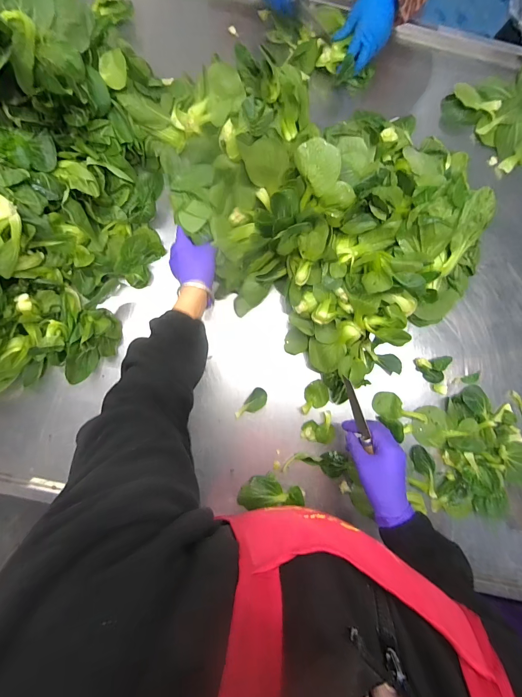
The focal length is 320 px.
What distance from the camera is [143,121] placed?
579 mm

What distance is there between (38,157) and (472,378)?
860 millimetres

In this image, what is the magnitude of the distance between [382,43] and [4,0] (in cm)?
63.4

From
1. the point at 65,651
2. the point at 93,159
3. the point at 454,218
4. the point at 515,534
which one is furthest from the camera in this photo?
the point at 515,534

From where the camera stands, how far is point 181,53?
78.4 cm

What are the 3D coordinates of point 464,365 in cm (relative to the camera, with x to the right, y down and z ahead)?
(40.0, 3.4, 63.8)

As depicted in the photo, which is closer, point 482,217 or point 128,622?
point 128,622

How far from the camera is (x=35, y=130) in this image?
52.7cm

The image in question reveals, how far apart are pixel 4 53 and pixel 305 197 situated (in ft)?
1.46

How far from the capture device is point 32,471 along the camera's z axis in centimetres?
57.2

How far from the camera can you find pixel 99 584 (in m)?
0.17

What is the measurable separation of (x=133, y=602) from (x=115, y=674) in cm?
2.9

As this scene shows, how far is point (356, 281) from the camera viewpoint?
505 mm

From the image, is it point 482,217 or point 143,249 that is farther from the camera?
point 143,249

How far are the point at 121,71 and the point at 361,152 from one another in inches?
16.52

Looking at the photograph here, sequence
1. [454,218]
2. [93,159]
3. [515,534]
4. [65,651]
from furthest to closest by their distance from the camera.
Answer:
1. [515,534]
2. [93,159]
3. [454,218]
4. [65,651]

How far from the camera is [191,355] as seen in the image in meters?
0.47

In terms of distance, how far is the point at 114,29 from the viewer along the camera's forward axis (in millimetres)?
669

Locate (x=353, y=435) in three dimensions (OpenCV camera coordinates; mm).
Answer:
(149, 138, 519)

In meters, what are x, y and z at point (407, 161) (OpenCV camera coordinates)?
(0.243, -0.309, 0.537)

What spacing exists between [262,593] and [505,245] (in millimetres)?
767

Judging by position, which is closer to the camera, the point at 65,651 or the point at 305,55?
the point at 65,651

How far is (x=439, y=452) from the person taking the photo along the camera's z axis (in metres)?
0.61
